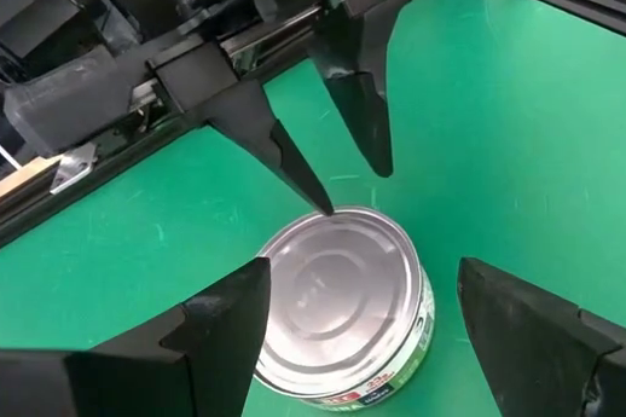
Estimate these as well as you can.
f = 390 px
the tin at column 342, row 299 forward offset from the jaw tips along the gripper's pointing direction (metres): 0.039
